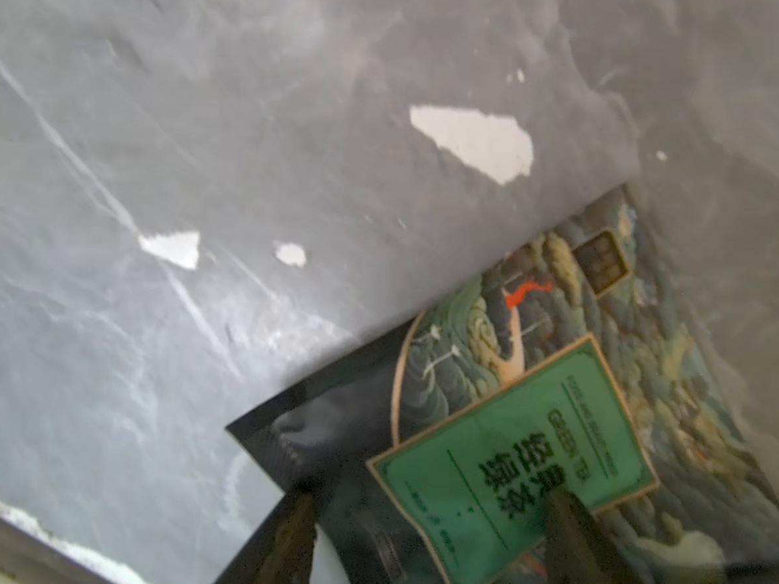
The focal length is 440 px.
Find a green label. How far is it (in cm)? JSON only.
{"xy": [470, 477], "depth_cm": 9.2}
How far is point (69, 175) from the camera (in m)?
0.102
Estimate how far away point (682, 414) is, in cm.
9.2
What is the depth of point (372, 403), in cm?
9.3
